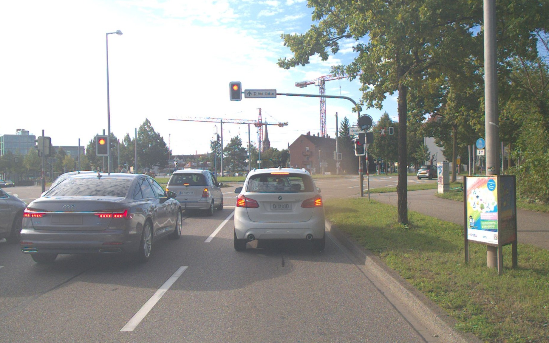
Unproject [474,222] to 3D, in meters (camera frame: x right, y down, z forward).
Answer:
(2.78, 0.68, 6.68)

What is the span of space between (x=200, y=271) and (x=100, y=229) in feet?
5.34

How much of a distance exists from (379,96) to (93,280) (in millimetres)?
8389

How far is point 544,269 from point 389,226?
466 centimetres

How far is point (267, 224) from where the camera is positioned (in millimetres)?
8758

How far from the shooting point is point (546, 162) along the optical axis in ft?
43.8

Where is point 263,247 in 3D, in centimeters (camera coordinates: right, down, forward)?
(-22, 140, 929)

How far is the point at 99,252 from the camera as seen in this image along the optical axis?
7062 millimetres

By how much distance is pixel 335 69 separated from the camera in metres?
10.7

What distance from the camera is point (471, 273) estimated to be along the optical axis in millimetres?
6222

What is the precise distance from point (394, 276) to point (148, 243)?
410cm

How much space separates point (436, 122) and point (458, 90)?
23.9 m

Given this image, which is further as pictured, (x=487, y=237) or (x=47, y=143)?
(x=47, y=143)

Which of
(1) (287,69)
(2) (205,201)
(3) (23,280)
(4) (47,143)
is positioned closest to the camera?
(3) (23,280)

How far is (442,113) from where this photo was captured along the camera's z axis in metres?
36.5

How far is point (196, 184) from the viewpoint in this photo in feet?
53.9

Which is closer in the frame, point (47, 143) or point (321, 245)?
point (321, 245)

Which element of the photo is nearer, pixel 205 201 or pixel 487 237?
pixel 487 237

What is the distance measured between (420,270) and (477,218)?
1052 millimetres

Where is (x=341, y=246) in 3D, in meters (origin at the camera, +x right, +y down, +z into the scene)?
(1.39, 1.47, 9.92)

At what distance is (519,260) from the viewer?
659cm

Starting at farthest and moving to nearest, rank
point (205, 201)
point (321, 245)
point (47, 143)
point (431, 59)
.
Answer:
point (47, 143) > point (205, 201) > point (431, 59) > point (321, 245)

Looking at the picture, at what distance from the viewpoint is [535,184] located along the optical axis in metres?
14.3
